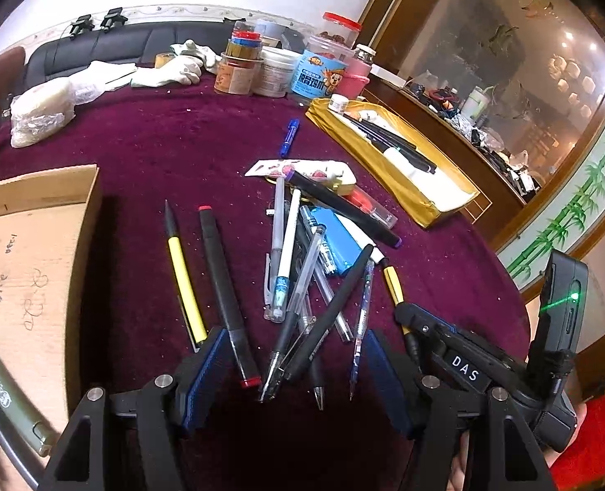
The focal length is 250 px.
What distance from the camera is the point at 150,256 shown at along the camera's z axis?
0.168m

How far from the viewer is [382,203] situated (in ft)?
1.116

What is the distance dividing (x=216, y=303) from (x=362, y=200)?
21.2 centimetres

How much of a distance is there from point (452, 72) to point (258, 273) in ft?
4.907

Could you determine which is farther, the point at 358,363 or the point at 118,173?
the point at 118,173

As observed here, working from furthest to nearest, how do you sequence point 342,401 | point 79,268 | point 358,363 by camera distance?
point 358,363 > point 342,401 > point 79,268

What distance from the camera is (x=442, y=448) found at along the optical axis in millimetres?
41

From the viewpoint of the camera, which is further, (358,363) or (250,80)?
(250,80)

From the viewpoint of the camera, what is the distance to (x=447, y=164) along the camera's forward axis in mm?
471

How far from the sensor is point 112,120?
10.36 inches

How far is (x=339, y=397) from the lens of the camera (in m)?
0.151

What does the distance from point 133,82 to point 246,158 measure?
0.339 m

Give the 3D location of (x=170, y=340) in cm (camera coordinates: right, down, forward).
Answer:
(-8.4, 5.9, 13.7)

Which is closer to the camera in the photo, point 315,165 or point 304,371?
point 304,371

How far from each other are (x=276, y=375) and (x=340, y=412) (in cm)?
5.4

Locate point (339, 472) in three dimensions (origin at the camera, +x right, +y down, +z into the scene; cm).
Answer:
(2.6, 14.6, 11.4)

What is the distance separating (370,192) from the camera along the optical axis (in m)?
0.347

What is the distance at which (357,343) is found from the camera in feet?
0.600

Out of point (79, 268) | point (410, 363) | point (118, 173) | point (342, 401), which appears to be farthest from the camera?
point (118, 173)

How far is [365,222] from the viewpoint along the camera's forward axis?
0.866 ft

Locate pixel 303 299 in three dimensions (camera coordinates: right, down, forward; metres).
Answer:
(0.000, 0.038, 0.176)

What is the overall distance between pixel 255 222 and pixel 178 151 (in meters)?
0.141
